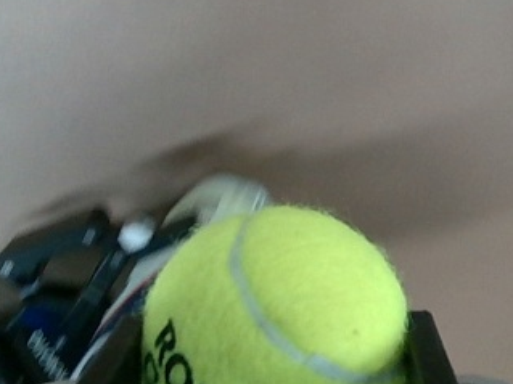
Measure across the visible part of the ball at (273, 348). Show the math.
Real span: about 5.8 cm
Opposite edges: (142, 348), (404, 348)
Span in pixels = 404 - 142 = 262 px
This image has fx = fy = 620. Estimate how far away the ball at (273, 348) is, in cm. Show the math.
Depth = focal length * real span / span in pixels = 620 * 5.8 / 262 = 13.7 cm
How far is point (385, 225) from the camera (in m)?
0.414
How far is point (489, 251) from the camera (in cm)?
41.4
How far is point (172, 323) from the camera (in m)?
0.134
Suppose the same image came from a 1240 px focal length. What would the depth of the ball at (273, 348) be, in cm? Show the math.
Depth = focal length * real span / span in pixels = 1240 * 5.8 / 262 = 27.5 cm
